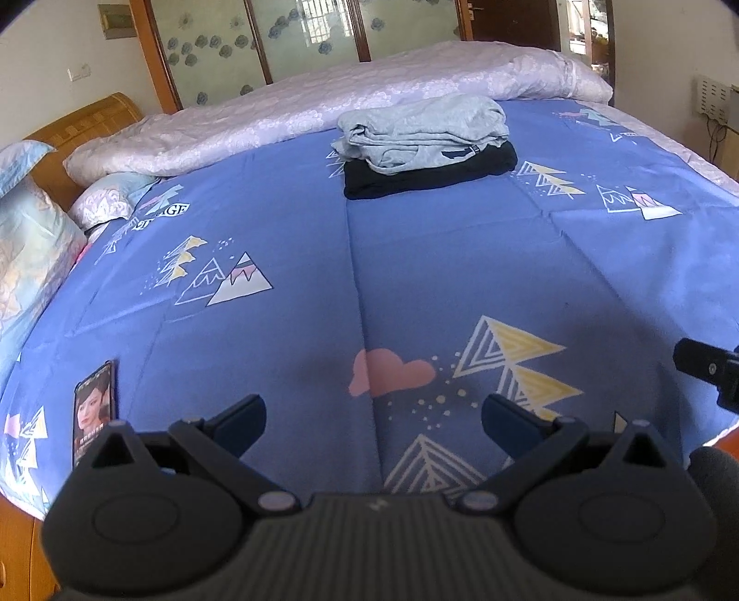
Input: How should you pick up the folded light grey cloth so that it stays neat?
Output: Grip all its folded layers together and lift it slowly, keeping it level.
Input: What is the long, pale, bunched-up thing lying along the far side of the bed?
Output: It is a rolled-up pale quilt.
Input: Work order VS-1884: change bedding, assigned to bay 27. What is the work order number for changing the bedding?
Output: VS-1884
Input: Which object has the greater depth, the blue patterned bed sheet seen at (287, 217) or the spot seen at (95, 409)?
Output: blue patterned bed sheet
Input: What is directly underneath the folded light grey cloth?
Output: A folded black garment
